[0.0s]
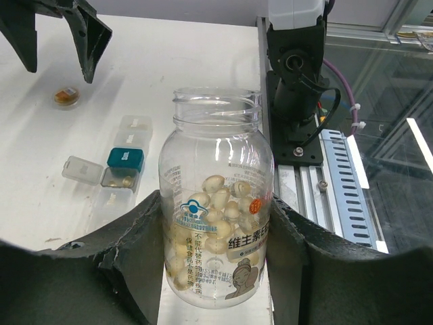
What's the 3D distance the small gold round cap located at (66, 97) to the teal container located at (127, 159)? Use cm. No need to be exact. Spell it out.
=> seventeen centimetres
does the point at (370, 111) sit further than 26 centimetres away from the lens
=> yep
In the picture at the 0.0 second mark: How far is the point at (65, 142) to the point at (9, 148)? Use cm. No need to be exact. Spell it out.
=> seven centimetres
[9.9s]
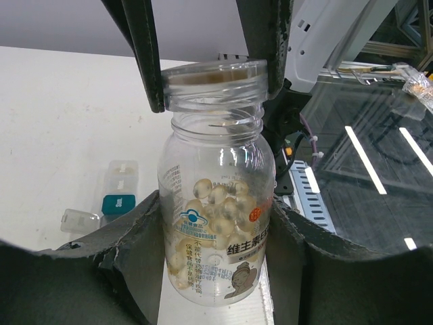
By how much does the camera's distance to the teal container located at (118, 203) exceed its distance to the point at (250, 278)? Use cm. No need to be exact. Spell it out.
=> twenty-two centimetres
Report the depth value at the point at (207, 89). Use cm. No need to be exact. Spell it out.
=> eight centimetres
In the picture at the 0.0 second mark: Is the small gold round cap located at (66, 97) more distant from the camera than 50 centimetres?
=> nope
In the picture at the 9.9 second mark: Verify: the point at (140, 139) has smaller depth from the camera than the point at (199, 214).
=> nope
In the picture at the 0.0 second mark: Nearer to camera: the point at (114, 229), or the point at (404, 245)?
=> the point at (114, 229)
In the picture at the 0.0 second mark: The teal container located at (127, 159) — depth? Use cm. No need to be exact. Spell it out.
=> thirty-two centimetres
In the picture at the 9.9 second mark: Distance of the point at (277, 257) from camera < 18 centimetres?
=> yep
